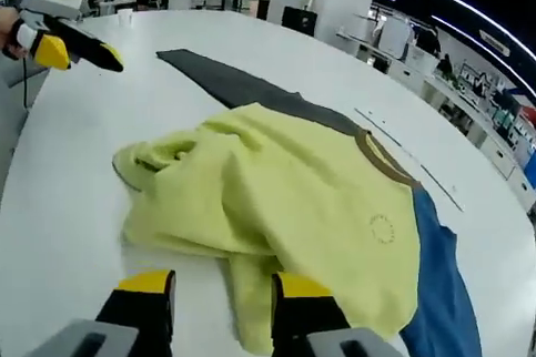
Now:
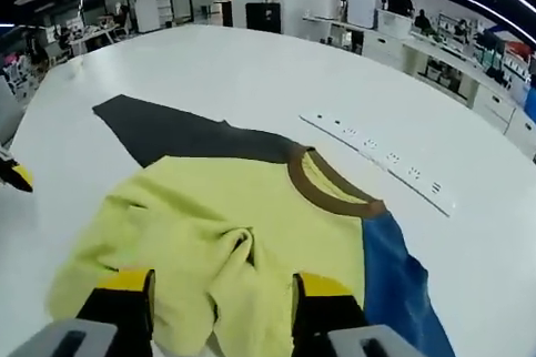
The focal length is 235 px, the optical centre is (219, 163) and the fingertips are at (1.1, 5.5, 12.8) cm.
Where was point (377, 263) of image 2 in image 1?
[423, 221]
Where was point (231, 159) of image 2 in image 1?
[311, 121]
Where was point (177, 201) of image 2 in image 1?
[275, 138]
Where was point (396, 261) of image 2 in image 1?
[434, 224]
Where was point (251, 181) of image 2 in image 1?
[331, 141]
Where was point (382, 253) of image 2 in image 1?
[425, 215]
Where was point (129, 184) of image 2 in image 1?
[229, 116]
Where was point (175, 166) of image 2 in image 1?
[266, 114]
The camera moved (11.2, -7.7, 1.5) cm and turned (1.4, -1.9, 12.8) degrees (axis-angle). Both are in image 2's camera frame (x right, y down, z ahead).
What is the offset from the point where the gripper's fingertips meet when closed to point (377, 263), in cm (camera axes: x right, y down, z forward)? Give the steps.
Same point in image 1: (423, 221)
Lens distortion: too large to triangulate
Estimated depth ≈ 17.0 cm
Right of the camera ≈ 15.0 cm
Down from the camera ≈ 9.5 cm
Offset = (right, down, depth) − fingertips = (15.0, 9.5, 17.0) − (1.1, 5.5, 12.8) = (13.9, 4.0, 4.2) cm
Would the fingertips close on that exact spot? no
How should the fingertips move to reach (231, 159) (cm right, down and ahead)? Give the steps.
Same point in image 1: (311, 121)
Lens distortion: too large to triangulate
Estimated depth ≈ 30.4 cm
Right of the camera = (x − centre x) × depth / focal length = (231 − 219) × 30.4 / 235 = 1.6 cm
Down from the camera = (y − centre y) × depth / focal length = (159 − 163) × 30.4 / 235 = -0.5 cm
Offset = (right, down, depth) − fingertips = (1.6, -0.5, 30.4) − (1.1, 5.5, 12.8) = (0.5, -6.0, 17.6) cm
Would the fingertips close on that exact spot? no
